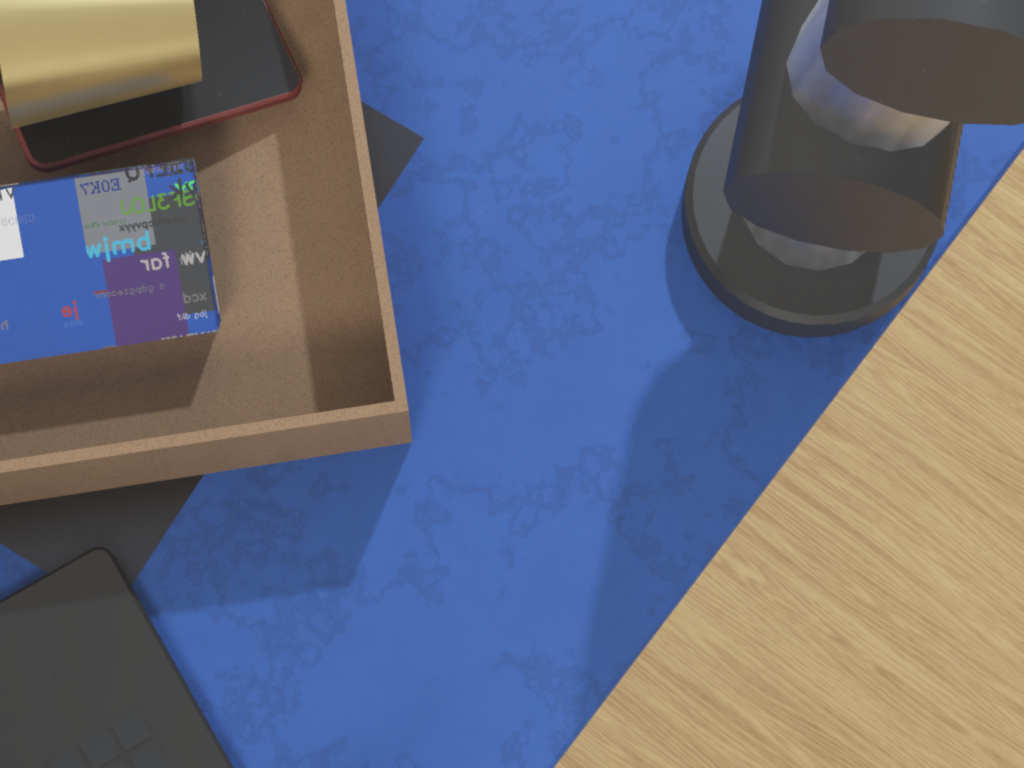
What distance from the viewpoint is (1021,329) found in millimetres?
2156

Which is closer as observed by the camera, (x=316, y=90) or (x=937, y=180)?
(x=937, y=180)

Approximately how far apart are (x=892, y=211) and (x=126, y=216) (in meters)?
0.41

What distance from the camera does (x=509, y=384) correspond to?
1409 millimetres

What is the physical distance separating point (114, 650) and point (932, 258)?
49.4 centimetres

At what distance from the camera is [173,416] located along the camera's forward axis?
4.588 ft

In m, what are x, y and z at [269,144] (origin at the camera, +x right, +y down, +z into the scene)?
(-0.135, -0.133, 1.436)

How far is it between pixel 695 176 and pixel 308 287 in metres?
0.22

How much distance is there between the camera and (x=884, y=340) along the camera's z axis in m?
2.15

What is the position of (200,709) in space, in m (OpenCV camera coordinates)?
(-0.163, 0.171, 1.354)

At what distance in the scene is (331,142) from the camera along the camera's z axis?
4.714ft

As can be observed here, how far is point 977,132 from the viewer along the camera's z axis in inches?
56.96

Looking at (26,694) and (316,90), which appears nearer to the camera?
(26,694)

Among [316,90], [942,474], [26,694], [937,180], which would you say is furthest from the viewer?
[942,474]

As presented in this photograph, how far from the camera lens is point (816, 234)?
4.185 ft

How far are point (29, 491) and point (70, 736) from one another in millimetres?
131

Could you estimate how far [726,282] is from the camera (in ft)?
4.56

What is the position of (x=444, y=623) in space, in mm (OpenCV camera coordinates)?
(-36, 128, 1377)

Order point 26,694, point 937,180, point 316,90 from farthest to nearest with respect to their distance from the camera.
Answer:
1. point 316,90
2. point 26,694
3. point 937,180

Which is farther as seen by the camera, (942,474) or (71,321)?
(942,474)

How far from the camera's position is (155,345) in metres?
1.41

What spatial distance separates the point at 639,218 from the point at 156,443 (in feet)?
0.99

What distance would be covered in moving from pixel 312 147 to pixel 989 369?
2.895 ft
